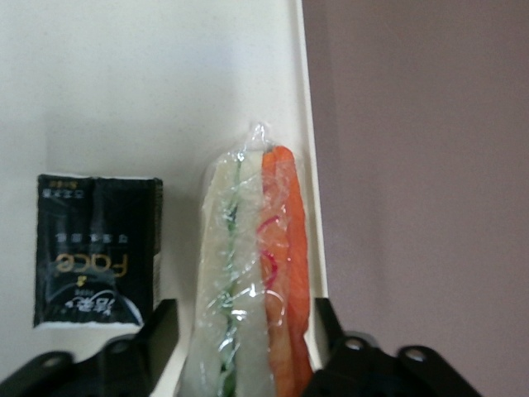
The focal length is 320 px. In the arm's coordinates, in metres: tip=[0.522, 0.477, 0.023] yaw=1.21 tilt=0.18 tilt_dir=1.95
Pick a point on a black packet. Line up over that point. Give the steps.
Black packet: at (100, 223)
Where the gripper would land: (248, 308)
Offset right in the image ≈ -0.068 m
Offset up in the image ≈ 0.044 m
Image right, in the arm's axes = (cos(yaw), sin(yaw)) = (cos(1.21), sin(1.21)) = (0.353, 0.936)
Image up, in the arm's axes = (-sin(yaw), cos(yaw)) = (-0.936, 0.353)
Move = offset right * image right + offset up * image up = -0.068 * (0.353, 0.936) + 0.044 * (-0.936, 0.353) = (-0.065, -0.048) m
Goal = tip + move = (0.522, 0.477) + (-0.065, -0.048) = (0.457, 0.429) m
Distance to move = sqrt((-0.065)^2 + (-0.048)^2) = 0.081 m
Lined up before moving (within 0.02 m)? 0.081 >= 0.02, so no
